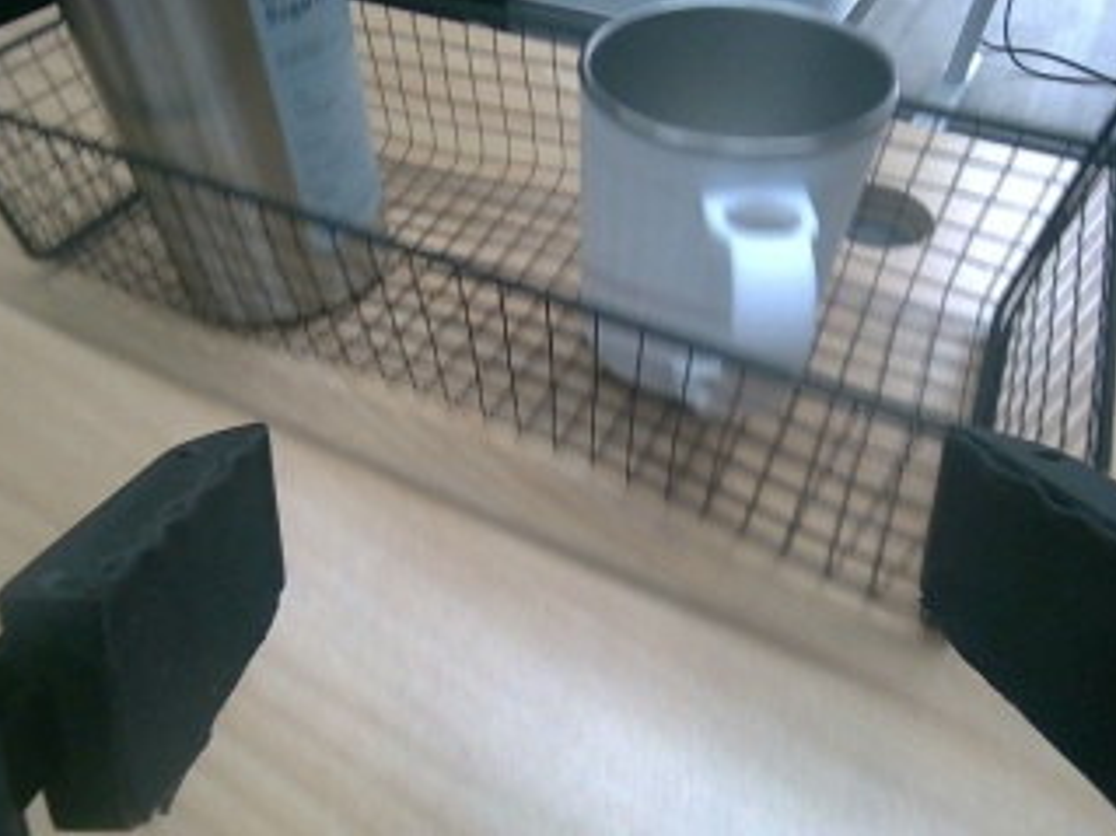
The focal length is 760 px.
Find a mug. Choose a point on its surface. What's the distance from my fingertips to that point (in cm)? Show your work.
Where the fingertips would meet: at (593, 474), depth: about 11.2 cm
Mug: at (739, 92), depth: about 24.7 cm
Ahead = object depth - fingertip depth = 24.7 - 11.2 = 13.5 cm
Right of the fingertips: about 5.9 cm
Down from the fingertips: about -11.5 cm
Total distance = sqrt(ahead^2 + right^2 + down^2) = sqrt(13.5^2 + 5.9^2 + (-11.5)^2) = 18.7 cm
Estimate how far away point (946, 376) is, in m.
0.27
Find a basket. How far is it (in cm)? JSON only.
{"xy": [970, 295], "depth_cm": 29.7}
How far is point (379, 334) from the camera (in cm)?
29.3
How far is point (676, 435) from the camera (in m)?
0.25
